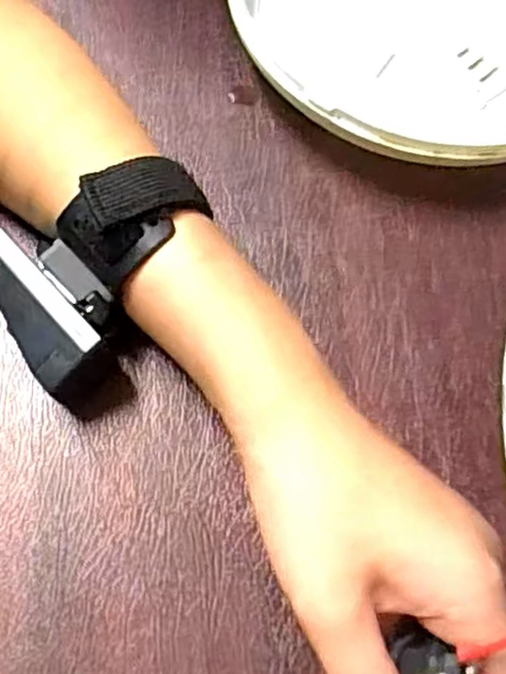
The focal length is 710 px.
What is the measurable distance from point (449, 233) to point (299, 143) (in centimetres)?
8.4

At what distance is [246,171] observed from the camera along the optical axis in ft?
1.112

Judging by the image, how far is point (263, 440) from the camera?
241 millimetres

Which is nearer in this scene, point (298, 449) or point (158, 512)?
point (298, 449)

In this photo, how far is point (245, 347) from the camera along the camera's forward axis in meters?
0.246

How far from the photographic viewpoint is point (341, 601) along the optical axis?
0.737 feet

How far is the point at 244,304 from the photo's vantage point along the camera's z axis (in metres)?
0.251

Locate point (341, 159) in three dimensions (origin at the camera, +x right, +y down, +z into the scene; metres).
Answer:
(0.043, -0.087, 0.344)

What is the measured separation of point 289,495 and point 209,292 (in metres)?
0.073

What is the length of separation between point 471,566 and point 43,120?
0.208 meters

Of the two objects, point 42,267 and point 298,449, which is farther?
point 42,267

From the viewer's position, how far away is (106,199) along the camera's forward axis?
24.4 cm

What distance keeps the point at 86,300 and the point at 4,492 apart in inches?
3.25

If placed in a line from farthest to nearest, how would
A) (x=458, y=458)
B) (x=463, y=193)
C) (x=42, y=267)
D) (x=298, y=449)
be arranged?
(x=463, y=193) → (x=458, y=458) → (x=42, y=267) → (x=298, y=449)

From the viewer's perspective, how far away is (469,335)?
1.069 ft

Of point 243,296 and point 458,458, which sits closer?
point 243,296

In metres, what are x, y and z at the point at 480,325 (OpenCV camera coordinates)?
(0.101, -0.006, 0.328)

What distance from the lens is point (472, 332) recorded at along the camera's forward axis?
32.7cm

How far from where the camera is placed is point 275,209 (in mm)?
335

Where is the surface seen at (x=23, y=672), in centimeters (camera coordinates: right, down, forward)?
(-8.3, 12.0, 26.1)

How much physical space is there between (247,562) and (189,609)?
28 mm

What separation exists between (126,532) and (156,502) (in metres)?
0.016

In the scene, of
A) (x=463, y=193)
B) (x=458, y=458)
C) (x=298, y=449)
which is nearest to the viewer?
(x=298, y=449)
